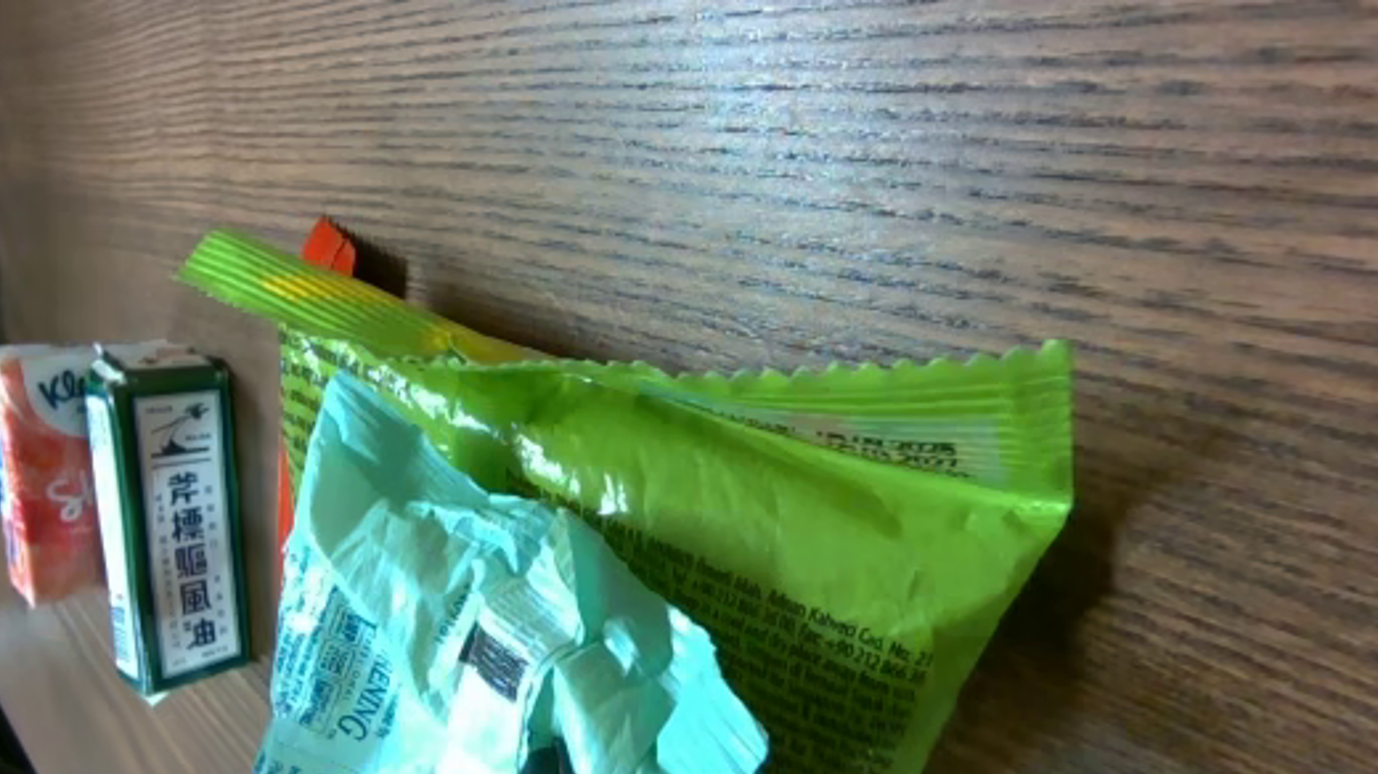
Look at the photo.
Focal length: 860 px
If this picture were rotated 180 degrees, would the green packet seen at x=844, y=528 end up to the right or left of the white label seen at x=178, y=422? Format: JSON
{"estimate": "left"}

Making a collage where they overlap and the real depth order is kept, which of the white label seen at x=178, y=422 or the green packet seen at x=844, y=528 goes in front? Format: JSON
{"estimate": "the green packet"}

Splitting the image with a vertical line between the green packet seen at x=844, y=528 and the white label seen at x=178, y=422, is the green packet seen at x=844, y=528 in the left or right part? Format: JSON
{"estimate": "right"}

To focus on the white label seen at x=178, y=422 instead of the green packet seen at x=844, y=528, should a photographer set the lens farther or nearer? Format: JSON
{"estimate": "farther"}

